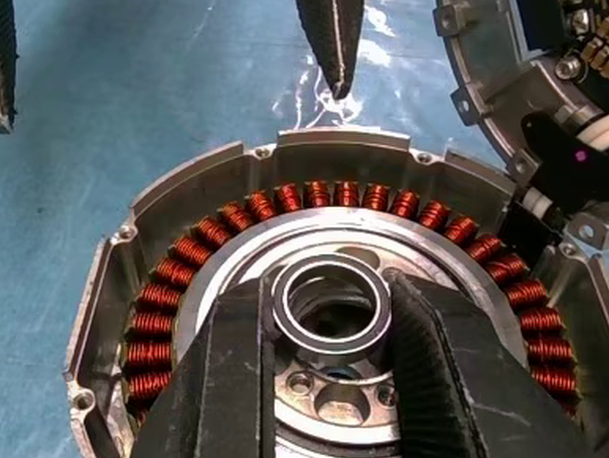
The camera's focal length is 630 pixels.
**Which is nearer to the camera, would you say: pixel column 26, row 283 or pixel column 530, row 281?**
Pixel column 530, row 281

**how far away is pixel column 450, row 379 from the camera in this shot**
Roughly 0.071 m

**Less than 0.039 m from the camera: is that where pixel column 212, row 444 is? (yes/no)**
No

